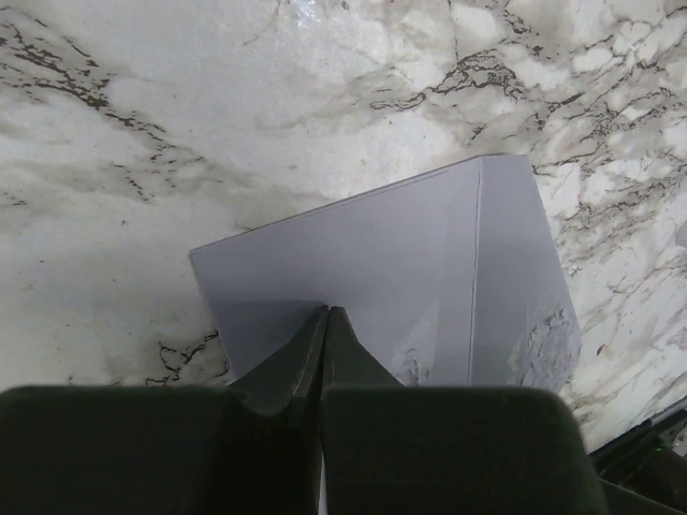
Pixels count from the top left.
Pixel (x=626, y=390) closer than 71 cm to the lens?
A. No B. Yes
B

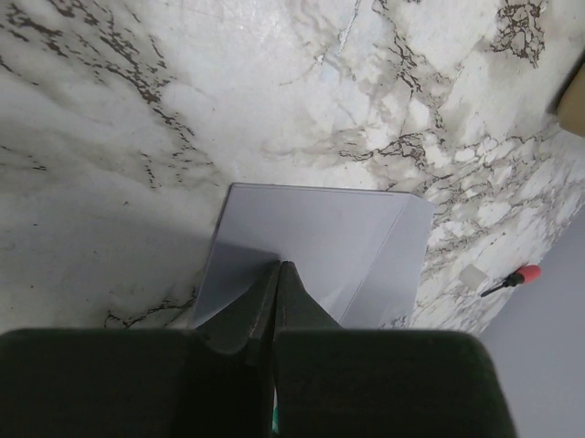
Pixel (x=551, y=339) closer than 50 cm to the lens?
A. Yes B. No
B

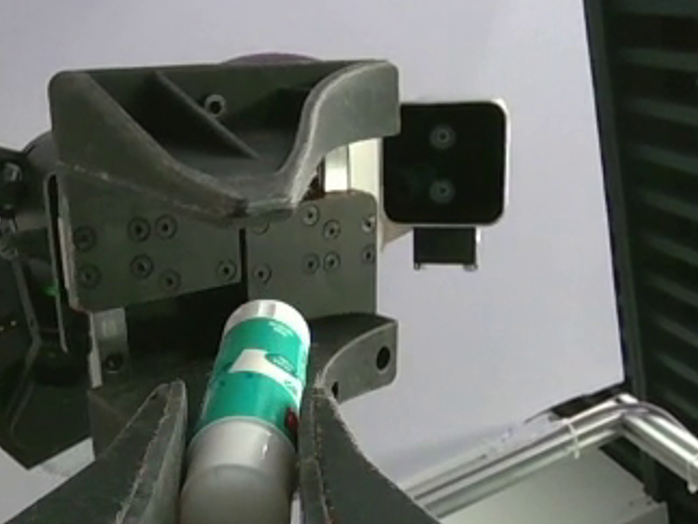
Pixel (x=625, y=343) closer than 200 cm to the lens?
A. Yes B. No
B

